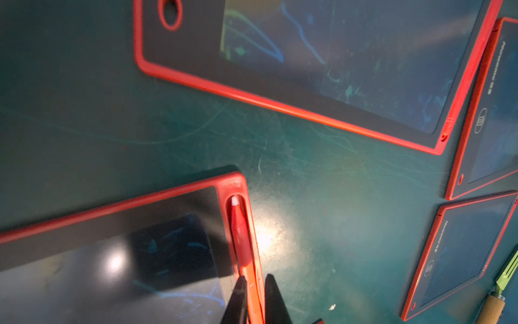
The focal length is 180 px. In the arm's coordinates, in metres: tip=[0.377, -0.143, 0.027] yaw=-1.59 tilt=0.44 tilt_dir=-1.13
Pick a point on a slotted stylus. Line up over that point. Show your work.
Slotted stylus: at (239, 233)
Going straight down, the gripper lands at: (249, 266)
Offset right in the picture ≈ -0.005 m
Offset up in the picture ≈ 0.021 m
Picture right, in the arm's axes = (cos(yaw), sin(yaw)) = (cos(-1.59), sin(-1.59)) = (-0.019, -1.000)
Picture up, in the arm's axes = (-sin(yaw), cos(yaw)) = (1.000, -0.019)
Move = offset right × picture right + offset up × picture up = -0.005 × (-0.019, -1.000) + 0.021 × (1.000, -0.019) = (0.021, 0.005) m
Target = tip + move = (0.377, -0.143) + (0.021, 0.005) = (0.398, -0.138) m
Length of the move = √(0.021² + 0.005²) = 0.022 m
Lined up before the move (within 0.02 m)? 0.022 ≥ 0.02, so no
